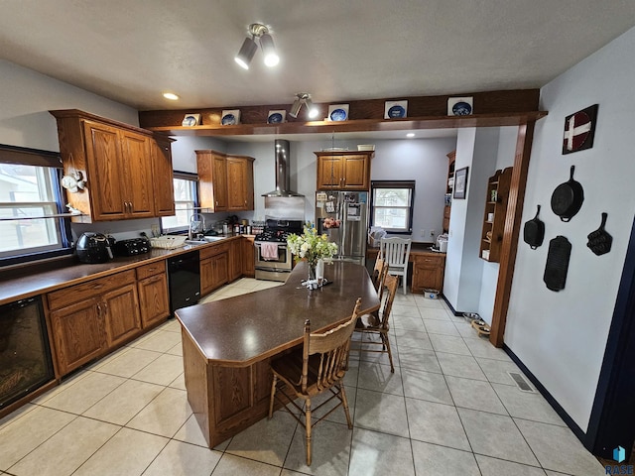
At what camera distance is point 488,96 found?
238 cm

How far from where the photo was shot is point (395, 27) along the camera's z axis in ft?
5.09

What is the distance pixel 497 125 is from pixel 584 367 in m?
2.15

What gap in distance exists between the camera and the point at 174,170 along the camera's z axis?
4.06 m

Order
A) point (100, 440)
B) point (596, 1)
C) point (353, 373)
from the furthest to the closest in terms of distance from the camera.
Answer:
1. point (353, 373)
2. point (100, 440)
3. point (596, 1)

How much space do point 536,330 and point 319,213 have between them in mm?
3289

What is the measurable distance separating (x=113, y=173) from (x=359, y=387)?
325cm

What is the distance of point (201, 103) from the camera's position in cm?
285

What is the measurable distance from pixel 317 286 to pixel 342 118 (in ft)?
5.72

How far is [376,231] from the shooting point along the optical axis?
4.85 metres

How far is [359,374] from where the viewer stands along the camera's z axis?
231 cm

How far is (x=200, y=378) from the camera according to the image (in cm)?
157

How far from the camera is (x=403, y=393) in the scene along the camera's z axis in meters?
2.09

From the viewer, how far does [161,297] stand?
3078mm

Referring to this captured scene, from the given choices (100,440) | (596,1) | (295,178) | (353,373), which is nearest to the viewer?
(596,1)

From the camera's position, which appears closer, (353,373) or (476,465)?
(476,465)

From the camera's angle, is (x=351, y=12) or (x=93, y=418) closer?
(x=351, y=12)

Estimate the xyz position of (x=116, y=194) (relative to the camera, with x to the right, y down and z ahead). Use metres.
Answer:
(-2.18, -0.47, 2.75)

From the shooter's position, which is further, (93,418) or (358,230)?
(358,230)

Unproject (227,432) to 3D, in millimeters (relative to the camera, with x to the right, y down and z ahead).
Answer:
(-586, 1272, 1653)

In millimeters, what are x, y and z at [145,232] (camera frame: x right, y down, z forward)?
(-2387, -76, 3514)

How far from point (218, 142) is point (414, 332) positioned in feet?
15.9

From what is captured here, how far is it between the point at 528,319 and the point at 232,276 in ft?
13.8
